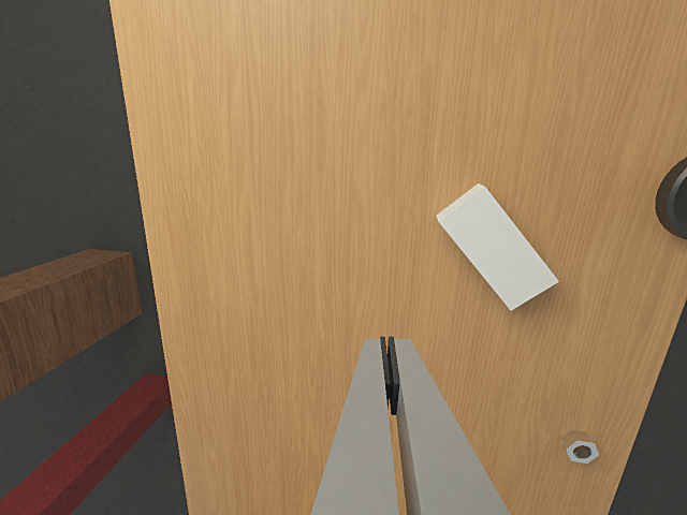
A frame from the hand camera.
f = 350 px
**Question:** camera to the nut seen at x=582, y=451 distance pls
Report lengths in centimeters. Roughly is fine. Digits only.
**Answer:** 43

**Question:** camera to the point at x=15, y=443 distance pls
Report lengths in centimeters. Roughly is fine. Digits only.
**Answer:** 201

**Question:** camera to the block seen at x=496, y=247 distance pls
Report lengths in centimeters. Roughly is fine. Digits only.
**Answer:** 34

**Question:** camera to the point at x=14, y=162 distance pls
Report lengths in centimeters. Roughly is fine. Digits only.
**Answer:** 143

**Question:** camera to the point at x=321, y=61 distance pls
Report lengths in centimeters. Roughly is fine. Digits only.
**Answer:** 35

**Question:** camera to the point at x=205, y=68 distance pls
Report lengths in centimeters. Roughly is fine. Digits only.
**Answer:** 37

